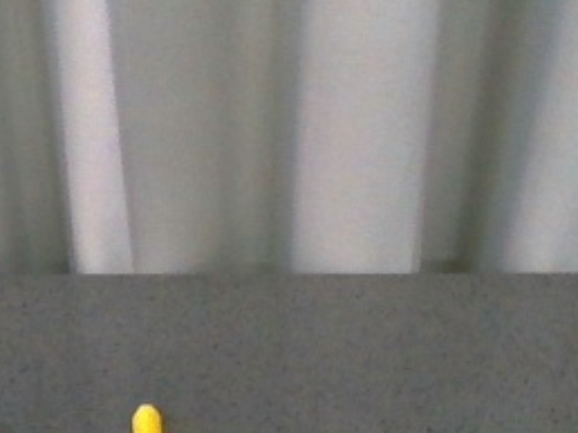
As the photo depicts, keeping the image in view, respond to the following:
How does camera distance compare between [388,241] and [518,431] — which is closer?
[518,431]

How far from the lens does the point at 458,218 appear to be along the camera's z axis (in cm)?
69.3

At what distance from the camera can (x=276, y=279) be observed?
0.646 meters

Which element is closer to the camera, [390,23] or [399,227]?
[390,23]

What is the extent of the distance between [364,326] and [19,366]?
225mm

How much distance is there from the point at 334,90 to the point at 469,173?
142 mm

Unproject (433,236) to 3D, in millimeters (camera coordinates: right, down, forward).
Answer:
(105, 15, 679)

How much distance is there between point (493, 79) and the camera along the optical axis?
0.638 m

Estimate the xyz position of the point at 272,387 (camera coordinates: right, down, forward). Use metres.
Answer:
(-0.011, 0.102, 0.539)

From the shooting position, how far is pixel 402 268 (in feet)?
2.192

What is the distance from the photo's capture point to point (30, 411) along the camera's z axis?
1.675ft

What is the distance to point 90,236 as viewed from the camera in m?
0.634

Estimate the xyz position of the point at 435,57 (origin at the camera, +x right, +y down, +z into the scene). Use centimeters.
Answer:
(9.0, -9.9, 57.0)

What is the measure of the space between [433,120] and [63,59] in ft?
0.806

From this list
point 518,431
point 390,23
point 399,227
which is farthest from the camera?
point 399,227

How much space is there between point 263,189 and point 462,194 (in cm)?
14.8

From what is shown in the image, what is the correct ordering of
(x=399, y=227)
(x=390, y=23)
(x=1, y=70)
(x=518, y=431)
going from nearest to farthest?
(x=518, y=431) → (x=390, y=23) → (x=1, y=70) → (x=399, y=227)

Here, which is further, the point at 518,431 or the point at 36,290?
the point at 36,290

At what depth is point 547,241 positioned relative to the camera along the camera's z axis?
0.659 metres

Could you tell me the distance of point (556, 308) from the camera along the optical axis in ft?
2.064

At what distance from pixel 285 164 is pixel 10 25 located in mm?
216

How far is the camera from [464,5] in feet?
1.944

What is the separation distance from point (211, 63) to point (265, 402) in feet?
0.733
